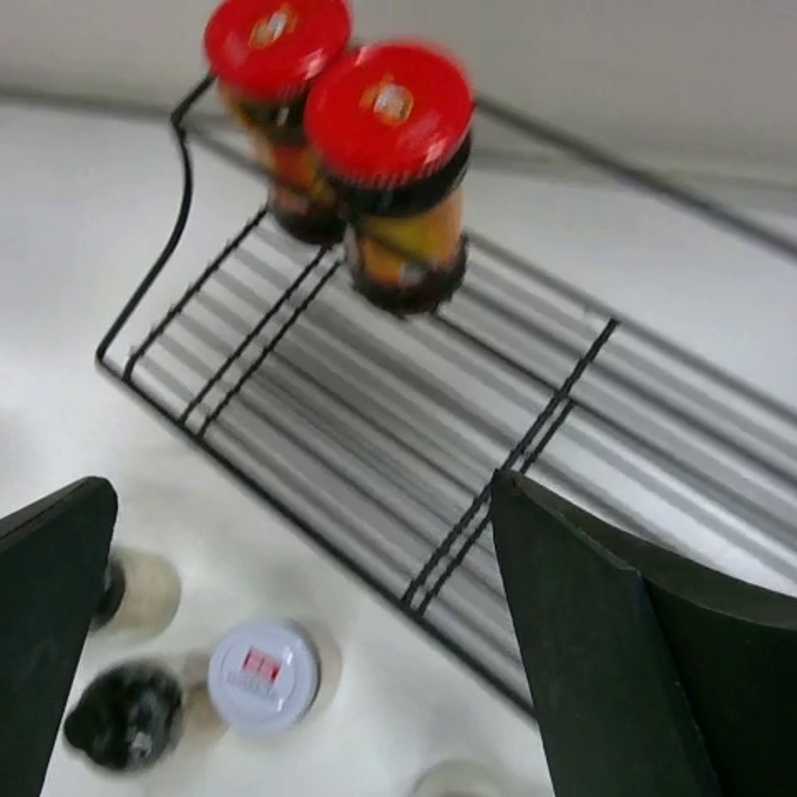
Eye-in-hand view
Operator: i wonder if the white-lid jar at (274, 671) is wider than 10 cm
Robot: no
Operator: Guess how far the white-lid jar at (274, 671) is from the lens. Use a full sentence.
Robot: The photo places the white-lid jar at (274, 671) at a depth of 36.5 cm.
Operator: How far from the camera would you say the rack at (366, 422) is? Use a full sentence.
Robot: From the viewpoint of this photo, the rack at (366, 422) is 50.2 cm away.
